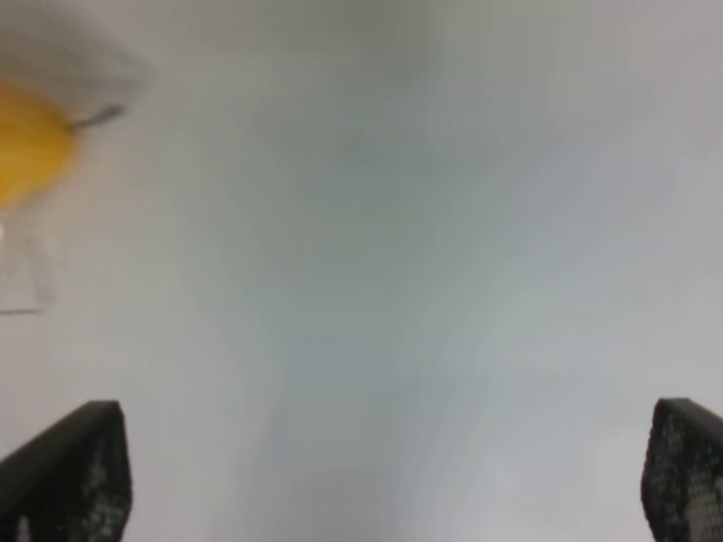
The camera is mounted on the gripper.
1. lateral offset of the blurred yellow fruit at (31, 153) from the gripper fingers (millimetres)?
left 133
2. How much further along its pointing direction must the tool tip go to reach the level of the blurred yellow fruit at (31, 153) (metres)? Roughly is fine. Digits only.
0.17
